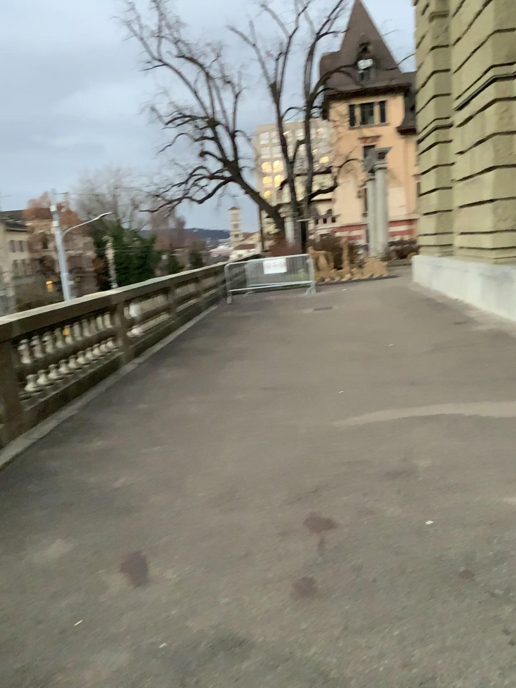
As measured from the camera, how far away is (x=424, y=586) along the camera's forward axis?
238 cm

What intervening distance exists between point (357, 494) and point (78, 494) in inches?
73.9

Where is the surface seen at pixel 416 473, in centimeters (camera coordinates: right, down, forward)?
(98, 84, 348)

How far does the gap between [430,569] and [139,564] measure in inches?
54.9

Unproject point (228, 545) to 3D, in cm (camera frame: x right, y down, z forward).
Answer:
(-14, 107, 290)

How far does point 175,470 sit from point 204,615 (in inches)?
67.7

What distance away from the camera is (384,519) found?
9.75 ft

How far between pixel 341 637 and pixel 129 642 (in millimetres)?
849

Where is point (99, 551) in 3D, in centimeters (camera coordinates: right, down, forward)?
(-84, 115, 304)

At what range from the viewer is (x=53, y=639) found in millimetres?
2373

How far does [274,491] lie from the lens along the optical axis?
348 cm

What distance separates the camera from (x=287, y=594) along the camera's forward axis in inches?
96.1

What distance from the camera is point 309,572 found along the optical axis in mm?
2580

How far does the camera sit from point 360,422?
14.9 feet

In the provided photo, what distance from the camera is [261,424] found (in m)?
4.78

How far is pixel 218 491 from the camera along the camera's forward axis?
358 centimetres
